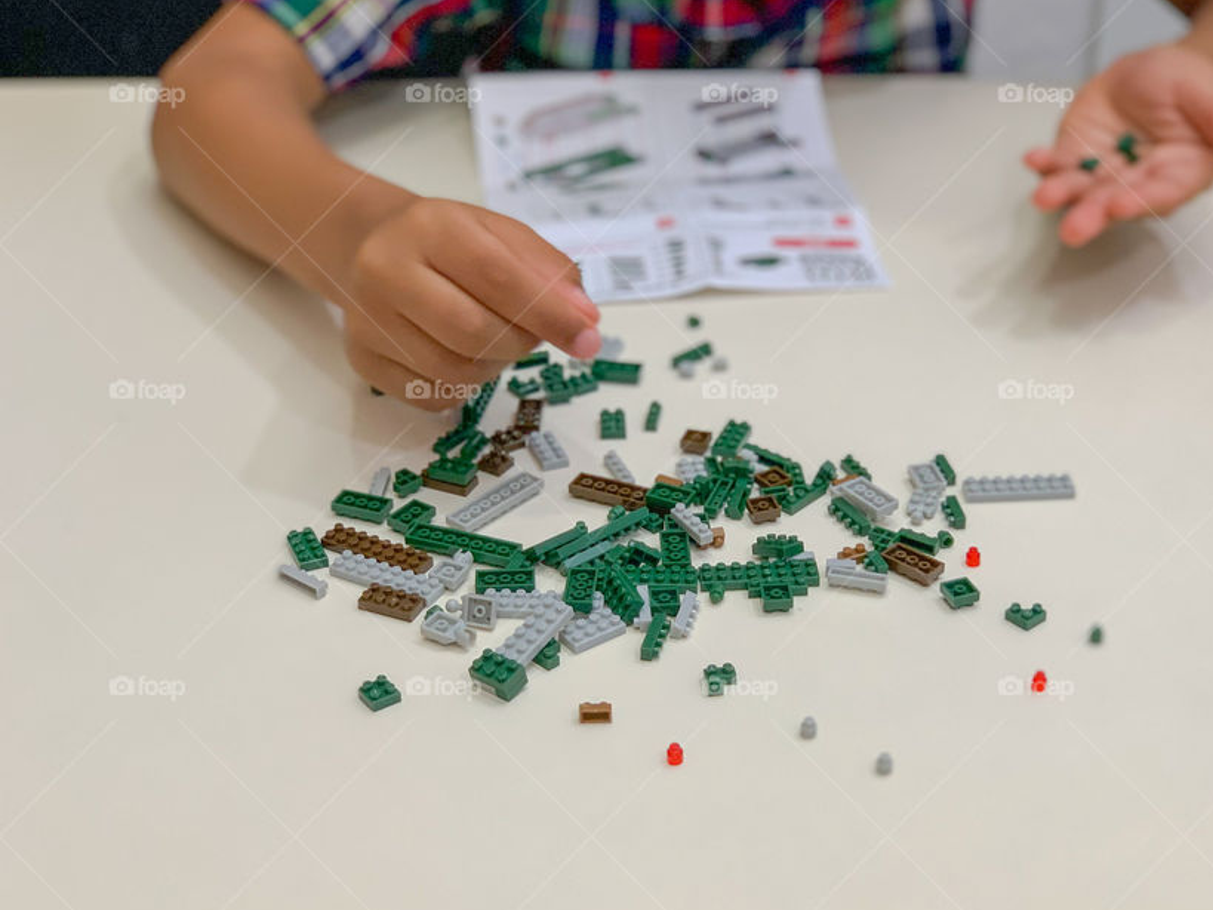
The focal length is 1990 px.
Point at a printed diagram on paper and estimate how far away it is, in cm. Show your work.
Pixel: (674, 178)
Edges: (476, 134), (867, 223)
Apparent size = sqrt((867 - 476)**2 + (223 - 134)**2) = 401 px
Actual size ~ 14.5 cm
Depth = focal length * actual size / apparent size = 1990 * 14.5 / 401 = 72.0 cm
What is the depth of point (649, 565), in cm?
56.3
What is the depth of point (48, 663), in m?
0.529
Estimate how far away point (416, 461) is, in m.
0.602
